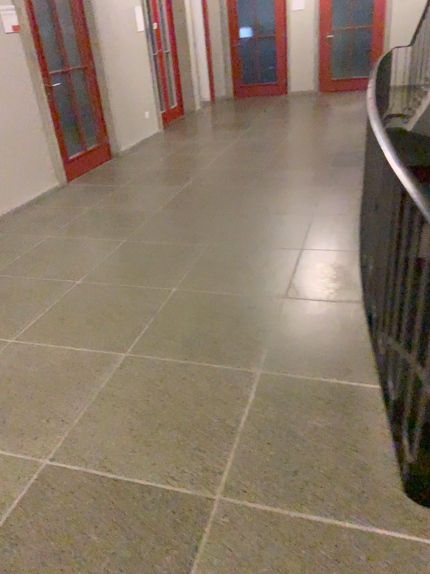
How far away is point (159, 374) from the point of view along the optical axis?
7.32 ft

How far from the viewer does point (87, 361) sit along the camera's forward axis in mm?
2377

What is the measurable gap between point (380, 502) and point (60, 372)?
152 cm

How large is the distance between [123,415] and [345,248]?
191cm

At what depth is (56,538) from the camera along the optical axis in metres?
1.53

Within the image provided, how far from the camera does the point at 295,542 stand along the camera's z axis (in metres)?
1.46

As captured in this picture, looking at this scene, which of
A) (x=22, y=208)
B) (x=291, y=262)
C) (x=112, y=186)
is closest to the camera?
(x=291, y=262)

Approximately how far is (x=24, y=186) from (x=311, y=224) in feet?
9.00

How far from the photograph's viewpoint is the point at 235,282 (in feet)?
9.69

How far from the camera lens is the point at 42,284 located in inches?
125

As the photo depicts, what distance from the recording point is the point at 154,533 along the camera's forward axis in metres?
1.52

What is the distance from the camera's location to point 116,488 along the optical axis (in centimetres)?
169

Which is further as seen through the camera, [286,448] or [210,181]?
[210,181]

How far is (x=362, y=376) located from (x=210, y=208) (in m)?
2.42

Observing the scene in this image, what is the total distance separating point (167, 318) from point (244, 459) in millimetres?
1077

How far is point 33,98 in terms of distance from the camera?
14.8ft

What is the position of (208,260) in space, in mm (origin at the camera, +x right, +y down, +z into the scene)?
(-39, -141, 3268)

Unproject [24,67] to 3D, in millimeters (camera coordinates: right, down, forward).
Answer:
(-1741, -1961, 4383)

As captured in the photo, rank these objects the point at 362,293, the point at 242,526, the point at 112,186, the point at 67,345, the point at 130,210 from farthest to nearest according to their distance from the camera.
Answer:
the point at 112,186, the point at 130,210, the point at 362,293, the point at 67,345, the point at 242,526

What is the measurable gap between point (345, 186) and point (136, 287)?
2366 millimetres

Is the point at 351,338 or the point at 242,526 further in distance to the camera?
the point at 351,338

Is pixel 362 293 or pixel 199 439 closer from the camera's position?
pixel 199 439

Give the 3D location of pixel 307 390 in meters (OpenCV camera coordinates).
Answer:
(0.40, 0.47, 2.04)
